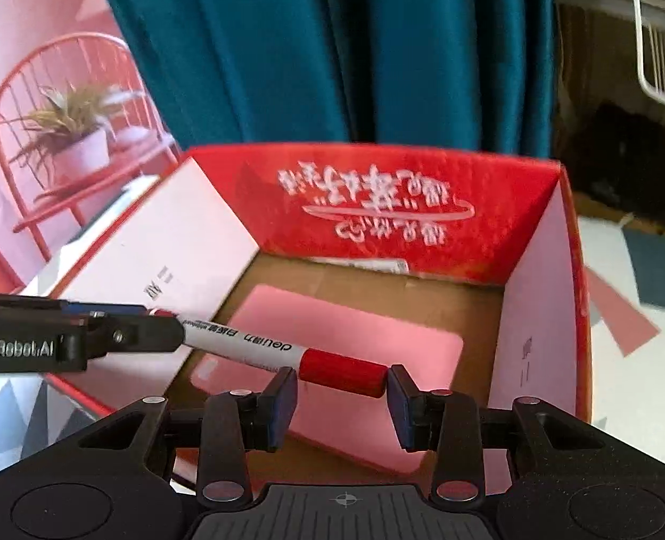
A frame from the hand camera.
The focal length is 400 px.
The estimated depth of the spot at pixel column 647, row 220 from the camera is 20.5 inches.
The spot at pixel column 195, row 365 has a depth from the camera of 11.5 inches.
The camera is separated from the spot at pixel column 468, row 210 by 10.5 inches.
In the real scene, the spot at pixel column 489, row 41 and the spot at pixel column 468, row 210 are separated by 8.1 inches, point to point.
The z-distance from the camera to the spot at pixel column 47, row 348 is 4.3 inches.
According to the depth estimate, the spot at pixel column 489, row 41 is 13.0 inches from the camera.
